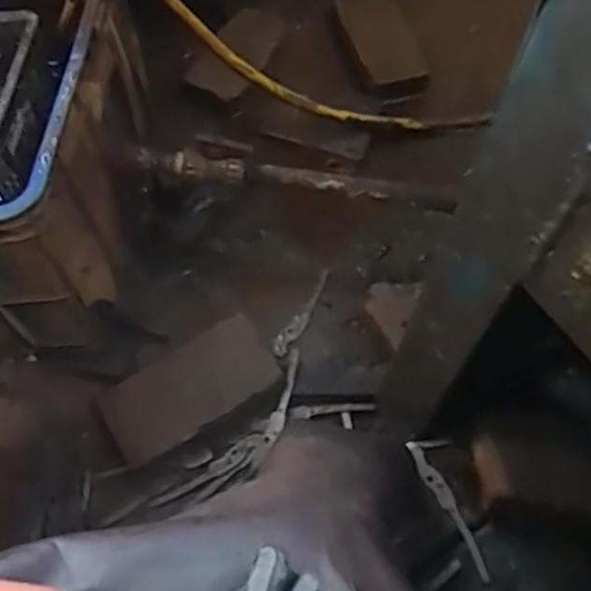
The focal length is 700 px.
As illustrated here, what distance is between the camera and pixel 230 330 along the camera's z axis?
3.318 ft

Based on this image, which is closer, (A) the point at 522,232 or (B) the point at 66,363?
(A) the point at 522,232

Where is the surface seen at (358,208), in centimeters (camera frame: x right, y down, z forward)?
(10.4, -14.7, 118.7)

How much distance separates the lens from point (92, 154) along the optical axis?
860 mm

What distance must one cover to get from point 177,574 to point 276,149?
88.8cm

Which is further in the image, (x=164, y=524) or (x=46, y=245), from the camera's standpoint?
(x=46, y=245)

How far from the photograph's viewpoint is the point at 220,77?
4.224ft

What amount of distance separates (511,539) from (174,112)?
93.8cm

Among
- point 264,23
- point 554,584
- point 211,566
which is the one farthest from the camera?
point 264,23

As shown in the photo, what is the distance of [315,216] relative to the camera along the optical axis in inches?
47.03

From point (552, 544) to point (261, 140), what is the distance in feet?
2.49

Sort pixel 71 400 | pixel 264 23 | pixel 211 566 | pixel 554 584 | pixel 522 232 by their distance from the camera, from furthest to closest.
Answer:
pixel 264 23 → pixel 71 400 → pixel 554 584 → pixel 522 232 → pixel 211 566

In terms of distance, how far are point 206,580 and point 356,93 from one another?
3.571 feet

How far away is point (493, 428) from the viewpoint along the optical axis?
0.95 m

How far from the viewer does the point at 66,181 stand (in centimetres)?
76.0

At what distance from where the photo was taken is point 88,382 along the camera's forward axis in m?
0.98

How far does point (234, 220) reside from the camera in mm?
1215

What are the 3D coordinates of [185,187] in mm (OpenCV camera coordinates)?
(-188, -185, 1187)

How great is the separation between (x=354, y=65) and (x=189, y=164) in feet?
1.76

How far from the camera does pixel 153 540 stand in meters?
0.46

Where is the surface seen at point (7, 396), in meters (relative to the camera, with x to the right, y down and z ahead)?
(-0.408, 0.143, 0.976)

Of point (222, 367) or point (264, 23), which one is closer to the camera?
point (222, 367)

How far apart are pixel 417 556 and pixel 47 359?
0.56 metres
